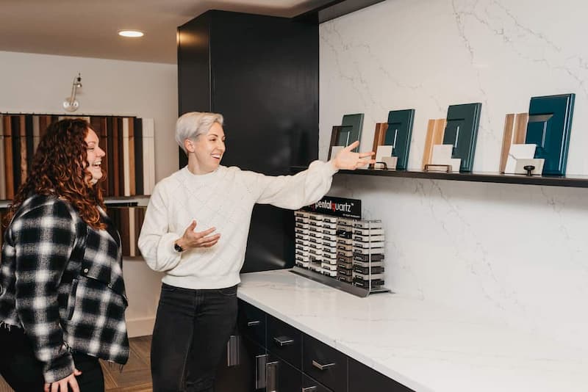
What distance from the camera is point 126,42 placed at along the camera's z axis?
4.41 metres

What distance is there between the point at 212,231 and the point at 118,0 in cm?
143

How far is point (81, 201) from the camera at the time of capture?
6.61 feet

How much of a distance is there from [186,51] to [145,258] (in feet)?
4.51

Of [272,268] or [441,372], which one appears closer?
[441,372]

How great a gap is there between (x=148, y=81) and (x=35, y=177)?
3535mm

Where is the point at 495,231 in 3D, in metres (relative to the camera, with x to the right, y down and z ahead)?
(0.75, 0.13, 2.37)

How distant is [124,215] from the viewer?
5203 mm

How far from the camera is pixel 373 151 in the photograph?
2984 mm

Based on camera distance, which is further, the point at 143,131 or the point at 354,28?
the point at 143,131

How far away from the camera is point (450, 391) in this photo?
5.67 ft

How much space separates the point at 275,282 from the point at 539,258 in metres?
1.41

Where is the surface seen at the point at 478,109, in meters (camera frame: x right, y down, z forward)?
(0.70, -0.32, 2.39)

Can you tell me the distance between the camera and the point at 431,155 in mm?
2605

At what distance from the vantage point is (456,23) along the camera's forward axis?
251 cm

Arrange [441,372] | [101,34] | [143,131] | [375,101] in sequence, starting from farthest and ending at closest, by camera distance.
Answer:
[143,131] > [101,34] > [375,101] > [441,372]

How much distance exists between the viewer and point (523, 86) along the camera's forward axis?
7.23 ft

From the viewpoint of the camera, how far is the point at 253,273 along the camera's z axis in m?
3.43

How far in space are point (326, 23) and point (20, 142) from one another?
2.69m

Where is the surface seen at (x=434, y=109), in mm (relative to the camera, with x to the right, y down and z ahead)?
(590, -362, 2658)

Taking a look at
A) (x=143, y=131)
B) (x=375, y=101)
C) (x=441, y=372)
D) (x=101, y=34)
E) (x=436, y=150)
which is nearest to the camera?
(x=441, y=372)

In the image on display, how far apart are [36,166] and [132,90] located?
3.42 metres

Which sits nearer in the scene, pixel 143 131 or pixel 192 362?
pixel 192 362
